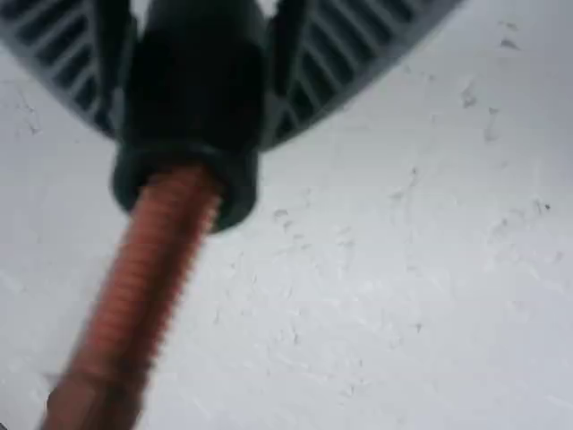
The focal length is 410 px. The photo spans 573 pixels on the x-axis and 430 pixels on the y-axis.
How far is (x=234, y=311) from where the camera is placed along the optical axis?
220 mm

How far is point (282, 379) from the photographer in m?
0.21

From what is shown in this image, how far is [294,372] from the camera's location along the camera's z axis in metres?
0.21

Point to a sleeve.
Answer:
(183,134)
